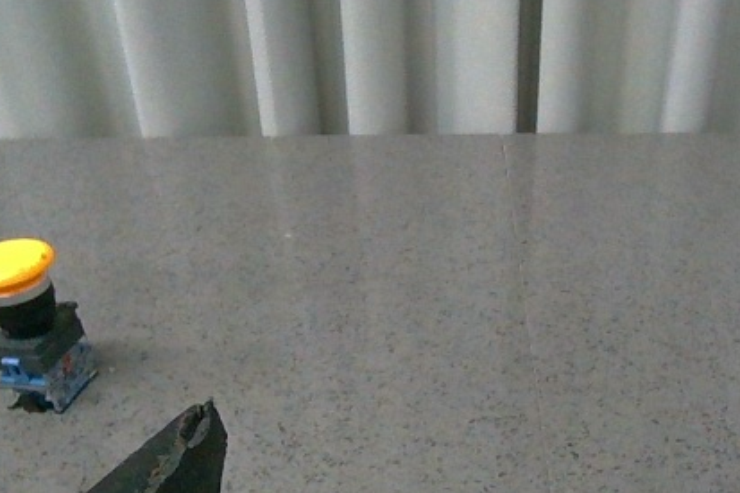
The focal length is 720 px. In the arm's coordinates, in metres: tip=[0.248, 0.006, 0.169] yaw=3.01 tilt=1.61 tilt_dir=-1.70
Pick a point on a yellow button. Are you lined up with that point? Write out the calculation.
Yellow button: at (20, 320)
Going straight down, the gripper lands: below the image
Error right in the image ≈ -0.197 m
Error up in the image ≈ 0.190 m
Image right, in the arm's axes = (cos(yaw), sin(yaw)) = (cos(3.01), sin(3.01)) = (-0.991, 0.131)
Image up, in the arm's axes = (-sin(yaw), cos(yaw)) = (-0.131, -0.991)
Move = error right · image right + error up · image up = -0.197 · (-0.991, 0.131) + 0.190 · (-0.131, -0.991) = (0.170, -0.214) m
Goal = tip + move = (0.248, 0.006) + (0.170, -0.214) = (0.418, -0.208) m
Length of the move = √(0.170² + (-0.214)²) = 0.273 m
Lined up (within 0.02 m)? 0.273 ≥ 0.02, so no
